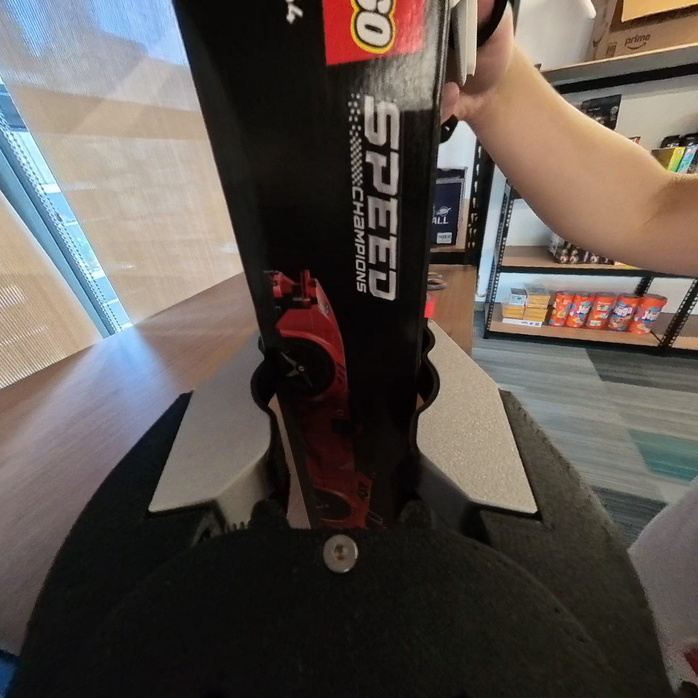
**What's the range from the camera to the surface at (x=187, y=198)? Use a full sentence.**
Seen from the camera, the surface at (x=187, y=198) lies at a depth of 645 mm.

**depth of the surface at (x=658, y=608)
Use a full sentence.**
Relative to the camera, the surface at (x=658, y=608) sits at a depth of 243 mm.

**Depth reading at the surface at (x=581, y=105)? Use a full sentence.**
Measured from the camera, the surface at (x=581, y=105) is 2006 mm away.

